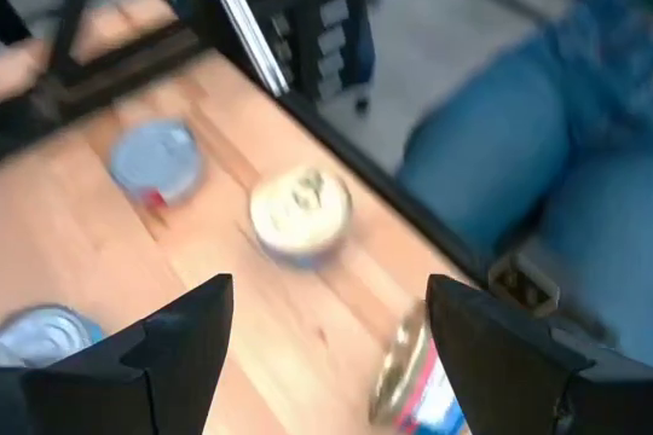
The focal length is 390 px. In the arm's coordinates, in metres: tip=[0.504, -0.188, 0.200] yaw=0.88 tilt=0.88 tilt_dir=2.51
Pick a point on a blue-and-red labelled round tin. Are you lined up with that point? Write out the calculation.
Blue-and-red labelled round tin: at (414, 405)
Spot straight below the gripper: (334, 390)
Error right in the image ≈ 0.043 m
Error up in the image ≈ -0.018 m
Image right, in the arm's axes = (cos(yaw), sin(yaw)) = (cos(0.88), sin(0.88)) = (0.637, 0.771)
Image up, in the arm's axes = (-sin(yaw), cos(yaw)) = (-0.771, 0.637)
Move = error right · image right + error up · image up = 0.043 · (0.637, 0.771) + (-0.018) · (-0.771, 0.637) = (0.041, 0.022) m
New position = tip + move = (0.504, -0.188) + (0.041, 0.022) = (0.545, -0.166) m
Distance to move = √(0.041² + 0.022²) = 0.047 m
Lined up (within 0.02 m)? 0.047 ≥ 0.02, so no
